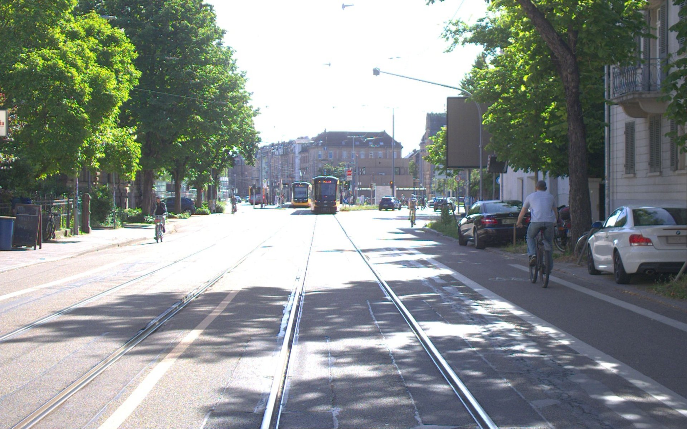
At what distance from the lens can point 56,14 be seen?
144 ft

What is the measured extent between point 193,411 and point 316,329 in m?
5.44

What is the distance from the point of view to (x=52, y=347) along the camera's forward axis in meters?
12.2

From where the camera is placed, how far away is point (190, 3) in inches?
2758

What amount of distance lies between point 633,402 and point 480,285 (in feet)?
38.9

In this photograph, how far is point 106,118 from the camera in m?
42.9

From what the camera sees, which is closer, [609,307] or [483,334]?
[483,334]

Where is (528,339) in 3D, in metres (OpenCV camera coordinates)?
(1.99, 1.37, 13.04)

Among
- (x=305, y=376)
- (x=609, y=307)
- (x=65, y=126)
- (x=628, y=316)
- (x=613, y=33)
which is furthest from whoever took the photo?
(x=65, y=126)

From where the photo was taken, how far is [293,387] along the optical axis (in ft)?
33.1

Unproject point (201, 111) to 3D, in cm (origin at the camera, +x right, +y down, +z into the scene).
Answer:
(-797, -563, 7011)

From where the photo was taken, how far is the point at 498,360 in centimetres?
1153

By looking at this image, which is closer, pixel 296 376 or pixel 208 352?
pixel 296 376

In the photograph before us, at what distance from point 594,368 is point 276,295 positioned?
845 cm

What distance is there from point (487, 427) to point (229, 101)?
63.8 meters

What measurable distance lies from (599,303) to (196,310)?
5.88m

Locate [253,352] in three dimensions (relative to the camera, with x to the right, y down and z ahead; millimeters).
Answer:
(-858, 1389, 12051)

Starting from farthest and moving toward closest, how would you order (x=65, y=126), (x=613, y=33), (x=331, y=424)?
(x=65, y=126) > (x=613, y=33) > (x=331, y=424)

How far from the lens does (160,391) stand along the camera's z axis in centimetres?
961

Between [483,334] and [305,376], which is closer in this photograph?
[305,376]

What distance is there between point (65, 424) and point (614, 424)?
3684mm

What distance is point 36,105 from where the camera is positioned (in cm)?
4141

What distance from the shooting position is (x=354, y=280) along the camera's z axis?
22.2 metres
